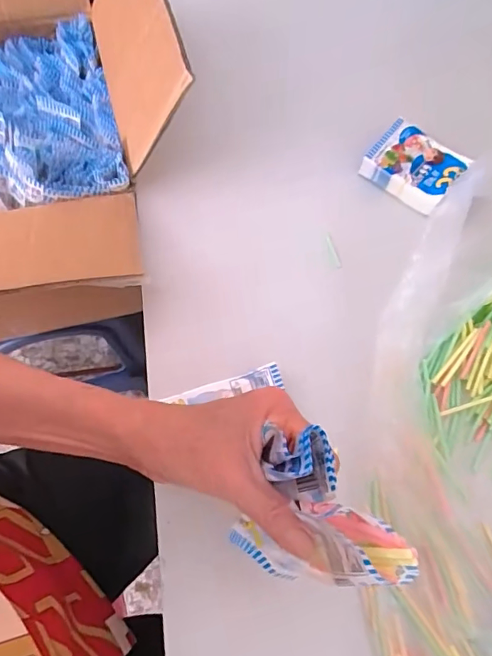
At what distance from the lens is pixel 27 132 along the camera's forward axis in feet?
1.618

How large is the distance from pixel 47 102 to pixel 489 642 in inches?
24.35

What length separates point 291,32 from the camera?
103.6cm

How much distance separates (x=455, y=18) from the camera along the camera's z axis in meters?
0.906

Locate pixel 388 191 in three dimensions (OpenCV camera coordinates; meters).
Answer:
(0.142, -0.136, 0.480)

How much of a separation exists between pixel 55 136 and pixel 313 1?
29.97 inches

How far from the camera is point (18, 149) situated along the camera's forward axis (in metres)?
0.475

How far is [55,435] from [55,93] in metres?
0.436

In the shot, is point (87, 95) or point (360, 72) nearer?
point (87, 95)

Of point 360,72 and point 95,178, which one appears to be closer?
point 95,178

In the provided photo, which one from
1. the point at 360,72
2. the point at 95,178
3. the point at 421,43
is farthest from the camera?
the point at 360,72

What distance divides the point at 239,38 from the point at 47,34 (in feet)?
1.966

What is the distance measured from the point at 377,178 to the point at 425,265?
0.509 ft

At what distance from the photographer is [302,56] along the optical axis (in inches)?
41.66

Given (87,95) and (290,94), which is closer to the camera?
(87,95)

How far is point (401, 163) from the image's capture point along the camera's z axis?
0.474 meters

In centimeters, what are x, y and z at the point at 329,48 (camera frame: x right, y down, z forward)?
(17.8, -59.8, 103.0)

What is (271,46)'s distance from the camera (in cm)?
106.2

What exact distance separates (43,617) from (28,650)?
109 millimetres

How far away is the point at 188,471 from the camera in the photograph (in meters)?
0.260

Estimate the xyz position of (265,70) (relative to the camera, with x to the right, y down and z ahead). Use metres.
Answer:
(0.045, -0.593, 1.112)

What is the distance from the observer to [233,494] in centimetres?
25.5

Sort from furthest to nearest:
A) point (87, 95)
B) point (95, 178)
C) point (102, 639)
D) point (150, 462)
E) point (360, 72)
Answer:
point (360, 72)
point (87, 95)
point (95, 178)
point (102, 639)
point (150, 462)
